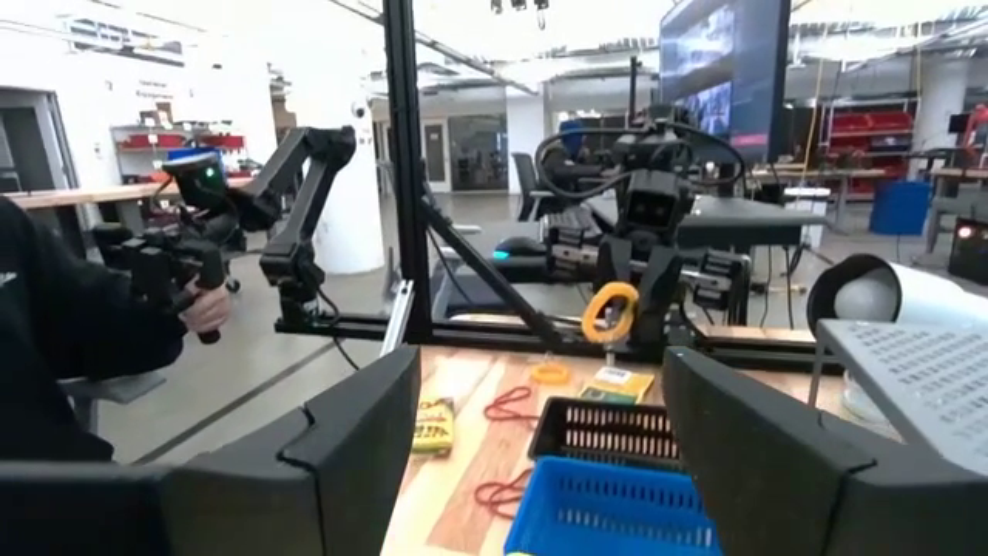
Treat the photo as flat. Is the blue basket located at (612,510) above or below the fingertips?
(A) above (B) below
(B)
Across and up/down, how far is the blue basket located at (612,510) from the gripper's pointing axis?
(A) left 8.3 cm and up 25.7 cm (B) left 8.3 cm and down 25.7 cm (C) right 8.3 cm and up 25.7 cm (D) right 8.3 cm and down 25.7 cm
(D)
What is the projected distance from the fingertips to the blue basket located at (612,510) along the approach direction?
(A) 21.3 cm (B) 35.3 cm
(A)
